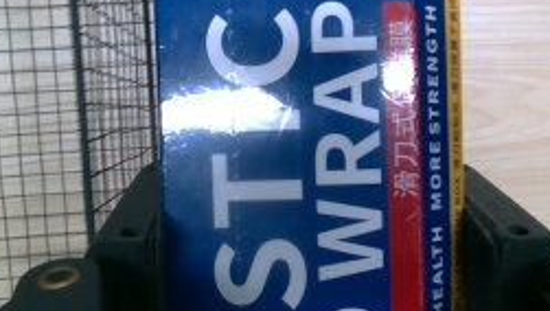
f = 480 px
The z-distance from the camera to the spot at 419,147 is 7.4 cm.
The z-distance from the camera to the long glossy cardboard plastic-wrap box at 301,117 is 7.3 cm.
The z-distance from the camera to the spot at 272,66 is 7.3 cm.
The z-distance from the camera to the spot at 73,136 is 33.2 cm.
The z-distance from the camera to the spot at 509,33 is 34.2 cm.
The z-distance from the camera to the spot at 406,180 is 7.4 cm.
